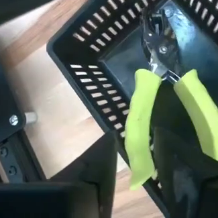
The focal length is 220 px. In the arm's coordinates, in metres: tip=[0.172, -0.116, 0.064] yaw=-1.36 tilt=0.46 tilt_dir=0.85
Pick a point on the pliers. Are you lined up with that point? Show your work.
Pliers: pixel (144, 103)
Going straight down, the gripper lands at: (144, 131)
Offset right in the image ≈ -0.001 m
Offset up in the image ≈ 0.016 m
Image right, in the arm's axes = (cos(yaw), sin(yaw)) = (cos(-1.36), sin(-1.36)) = (0.209, -0.978)
Image up, in the arm's axes = (-sin(yaw), cos(yaw)) = (0.978, 0.209)
Move = offset right · image right + offset up · image up = -0.001 · (0.209, -0.978) + 0.016 · (0.978, 0.209) = (0.015, 0.004) m
Goal = tip + move = (0.172, -0.116) + (0.015, 0.004) = (0.187, -0.112) m
Length of the move = √(0.015² + 0.004²) = 0.016 m
Lined up (within 0.02 m)? 0.016 < 0.02, so yes
